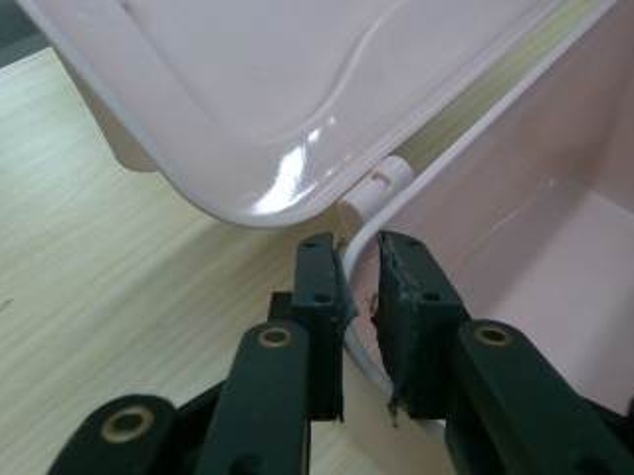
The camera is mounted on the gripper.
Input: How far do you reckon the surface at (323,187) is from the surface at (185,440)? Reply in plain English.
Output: That's roughly 73 millimeters.
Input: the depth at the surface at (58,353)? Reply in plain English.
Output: It's 219 millimeters away.
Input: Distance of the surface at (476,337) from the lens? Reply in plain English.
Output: Estimated at 68 millimeters.
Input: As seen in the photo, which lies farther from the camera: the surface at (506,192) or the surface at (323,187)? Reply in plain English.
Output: The more distant is the surface at (506,192).
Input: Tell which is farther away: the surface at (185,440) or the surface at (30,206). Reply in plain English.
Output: The surface at (30,206) is further.
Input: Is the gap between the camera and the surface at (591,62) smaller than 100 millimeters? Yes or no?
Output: No
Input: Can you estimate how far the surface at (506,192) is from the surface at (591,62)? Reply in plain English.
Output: 67 millimeters or so.
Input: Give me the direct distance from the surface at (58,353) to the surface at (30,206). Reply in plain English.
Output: About 103 millimeters apart.
